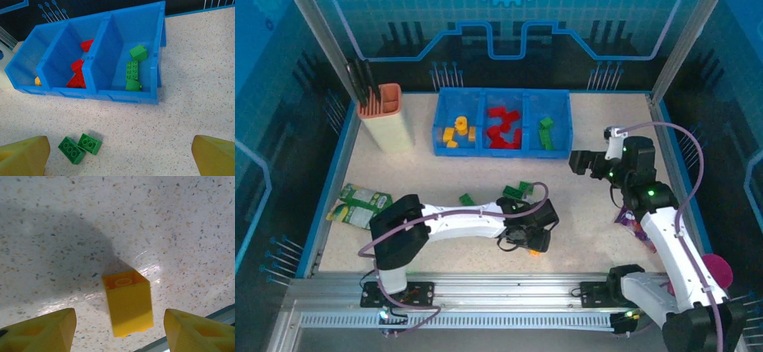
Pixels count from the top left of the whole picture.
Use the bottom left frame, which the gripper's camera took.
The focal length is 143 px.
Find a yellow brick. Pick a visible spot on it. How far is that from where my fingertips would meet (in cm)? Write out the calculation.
Where the fingertips would meet: at (119, 316), depth: about 9.3 cm
Yellow brick: at (128, 304), depth: about 9.9 cm
Ahead = object depth - fingertip depth = 9.9 - 9.3 = 0.6 cm
Right of the fingertips: about 0.6 cm
Down from the fingertips: about -0.6 cm
Straight-line distance = sqrt(ahead^2 + right^2 + down^2) = sqrt(0.6^2 + 0.6^2 + (-0.6)^2) = 1.0 cm
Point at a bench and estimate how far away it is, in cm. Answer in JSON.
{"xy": [183, 231], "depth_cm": 12.7}
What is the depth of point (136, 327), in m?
0.10
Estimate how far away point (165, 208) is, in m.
0.12
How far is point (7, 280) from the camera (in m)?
0.11
